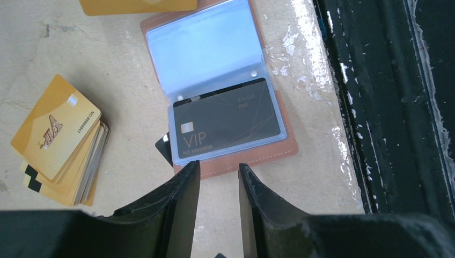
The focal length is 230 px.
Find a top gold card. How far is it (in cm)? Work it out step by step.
Location: (64, 115)
Endpoints: (31, 111), (78, 144)
Apparent span = √((78 − 31)² + (144 − 111)²) = 57 px
Actual span ≈ 5.4 cm
Distance from the camera = focal length × actual span / apparent span = 230 × 5.4 / 57 = 21.8 cm
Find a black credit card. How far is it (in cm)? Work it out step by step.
Location: (225, 118)
Endpoints: (175, 130), (272, 105)
Apparent span = √((272 − 175)² + (130 − 105)²) = 100 px
Actual span ≈ 8.5 cm
Distance from the camera = focal length × actual span / apparent span = 230 × 8.5 / 100 = 19.6 cm
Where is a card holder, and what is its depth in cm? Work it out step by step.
Location: (204, 41)
Endpoints: (167, 98), (268, 72)
Apparent span = √((268 − 167)² + (98 − 72)²) = 104 px
Actual span ≈ 9.5 cm
Distance from the camera = focal length × actual span / apparent span = 230 × 9.5 / 104 = 21.0 cm
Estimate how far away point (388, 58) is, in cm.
19.4
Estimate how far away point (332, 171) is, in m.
0.21
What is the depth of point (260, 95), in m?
0.19
